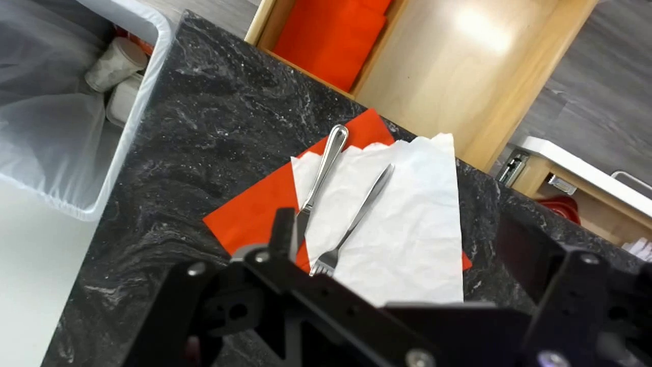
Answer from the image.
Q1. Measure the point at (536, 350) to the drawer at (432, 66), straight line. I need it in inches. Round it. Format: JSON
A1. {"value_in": 22}

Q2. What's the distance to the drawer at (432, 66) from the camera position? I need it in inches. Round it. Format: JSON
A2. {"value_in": 22}

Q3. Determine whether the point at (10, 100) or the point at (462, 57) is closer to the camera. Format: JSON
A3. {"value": "point at (462, 57)"}

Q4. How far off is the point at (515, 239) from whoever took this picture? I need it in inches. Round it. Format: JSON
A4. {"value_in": 6}

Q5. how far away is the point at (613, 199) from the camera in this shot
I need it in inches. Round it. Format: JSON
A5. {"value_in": 21}

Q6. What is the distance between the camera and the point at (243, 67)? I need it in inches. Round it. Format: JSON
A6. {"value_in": 17}

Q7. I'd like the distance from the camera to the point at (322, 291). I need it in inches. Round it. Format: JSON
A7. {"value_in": 4}

